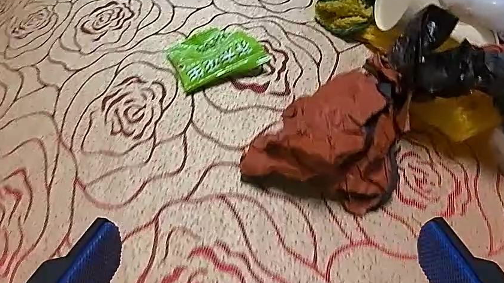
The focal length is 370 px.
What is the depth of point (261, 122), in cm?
23.0
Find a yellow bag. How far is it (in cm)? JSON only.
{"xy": [459, 113], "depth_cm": 19.0}
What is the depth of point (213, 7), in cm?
33.6
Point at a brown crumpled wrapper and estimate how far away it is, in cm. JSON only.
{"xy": [330, 137], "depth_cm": 16.8}
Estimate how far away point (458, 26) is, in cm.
23.9
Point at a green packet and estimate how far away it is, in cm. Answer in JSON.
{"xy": [216, 59], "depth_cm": 24.9}
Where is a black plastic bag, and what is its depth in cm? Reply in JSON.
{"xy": [489, 71], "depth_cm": 16.2}
